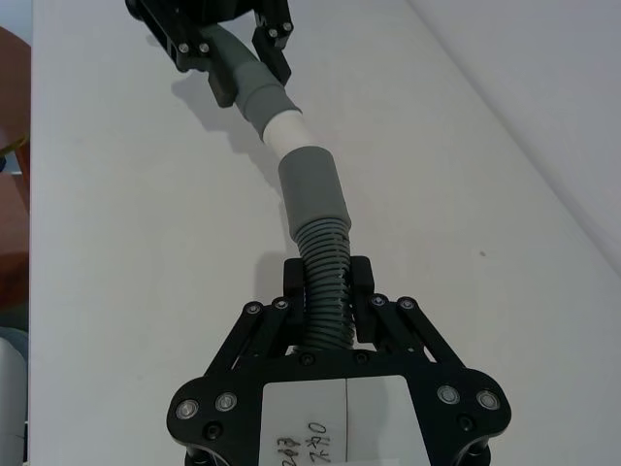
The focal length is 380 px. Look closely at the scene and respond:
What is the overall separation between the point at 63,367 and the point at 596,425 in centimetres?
36.2

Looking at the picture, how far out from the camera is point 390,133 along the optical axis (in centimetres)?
43.9

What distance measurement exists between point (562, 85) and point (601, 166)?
10.5 cm

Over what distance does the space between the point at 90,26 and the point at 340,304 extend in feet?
1.525

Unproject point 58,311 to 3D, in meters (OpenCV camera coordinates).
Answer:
(-0.170, 0.053, 0.257)

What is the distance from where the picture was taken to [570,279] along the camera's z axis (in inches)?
13.63

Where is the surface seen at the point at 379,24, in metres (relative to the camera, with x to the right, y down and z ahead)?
(0.107, -0.313, 0.569)

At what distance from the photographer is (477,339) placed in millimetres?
300

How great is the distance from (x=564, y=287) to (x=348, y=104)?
0.299 metres

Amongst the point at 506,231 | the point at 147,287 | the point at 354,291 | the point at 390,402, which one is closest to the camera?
the point at 390,402

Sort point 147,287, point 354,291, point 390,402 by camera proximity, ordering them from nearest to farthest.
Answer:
point 390,402 → point 354,291 → point 147,287

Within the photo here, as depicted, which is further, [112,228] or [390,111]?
[390,111]

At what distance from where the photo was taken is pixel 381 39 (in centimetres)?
55.0

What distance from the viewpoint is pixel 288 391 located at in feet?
0.356

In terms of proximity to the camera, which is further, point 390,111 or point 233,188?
point 390,111

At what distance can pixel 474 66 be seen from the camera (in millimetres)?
533

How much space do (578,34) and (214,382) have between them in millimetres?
515

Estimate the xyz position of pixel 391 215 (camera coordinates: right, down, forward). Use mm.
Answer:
(80, -18, 369)

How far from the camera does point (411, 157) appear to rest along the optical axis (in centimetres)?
42.1

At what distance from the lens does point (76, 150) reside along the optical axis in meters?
0.334

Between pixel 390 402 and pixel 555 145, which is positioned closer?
pixel 390 402

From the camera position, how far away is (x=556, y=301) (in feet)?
1.081

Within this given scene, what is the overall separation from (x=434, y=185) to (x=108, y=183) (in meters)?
0.312
